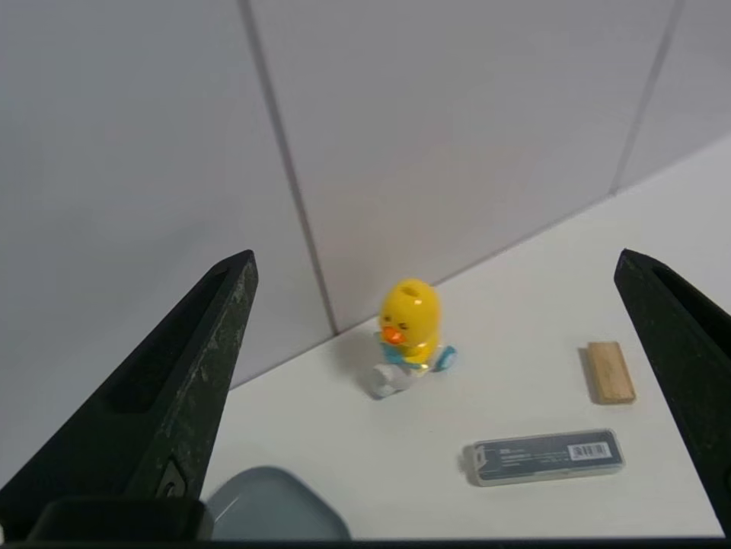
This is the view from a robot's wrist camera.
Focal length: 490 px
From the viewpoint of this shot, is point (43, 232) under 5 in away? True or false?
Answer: False.
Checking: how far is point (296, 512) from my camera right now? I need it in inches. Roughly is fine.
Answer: 16 in.
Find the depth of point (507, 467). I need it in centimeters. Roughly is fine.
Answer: 41 cm.
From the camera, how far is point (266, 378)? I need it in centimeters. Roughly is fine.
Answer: Estimated at 51 cm.
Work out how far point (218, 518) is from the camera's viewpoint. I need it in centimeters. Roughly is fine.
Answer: 42 cm from the camera.
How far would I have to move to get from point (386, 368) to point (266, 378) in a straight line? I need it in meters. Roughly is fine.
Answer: I get 0.13 m.
